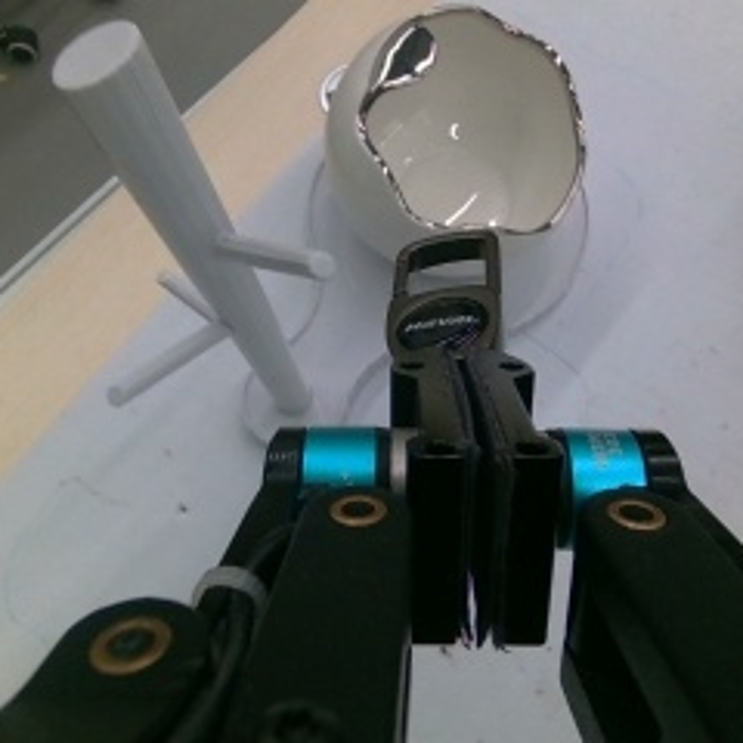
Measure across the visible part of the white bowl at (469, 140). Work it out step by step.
True span ≈ 13.4 cm
Edges: (327, 144), (579, 106)
Apparent span = sqrt((579 - 327)^2 + (144 - 106)^2) = 255 px
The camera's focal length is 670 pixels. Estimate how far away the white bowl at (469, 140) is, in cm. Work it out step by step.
Depth = focal length * true span / apparent span = 670 * 13.4 / 255 = 35.2 cm
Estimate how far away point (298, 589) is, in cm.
6.1
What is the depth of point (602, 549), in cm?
6.8
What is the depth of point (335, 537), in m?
0.07
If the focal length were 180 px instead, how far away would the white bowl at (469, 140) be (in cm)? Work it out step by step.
Depth = focal length * true span / apparent span = 180 * 13.4 / 255 = 9.5 cm
